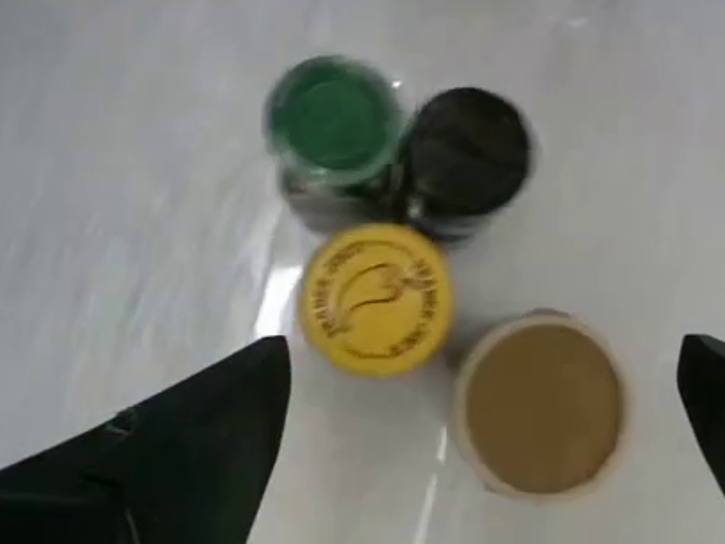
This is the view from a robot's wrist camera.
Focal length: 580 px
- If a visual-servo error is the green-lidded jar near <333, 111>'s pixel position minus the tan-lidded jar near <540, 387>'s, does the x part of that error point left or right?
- Left.
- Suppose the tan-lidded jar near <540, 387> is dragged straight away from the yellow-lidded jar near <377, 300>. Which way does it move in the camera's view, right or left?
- Right.
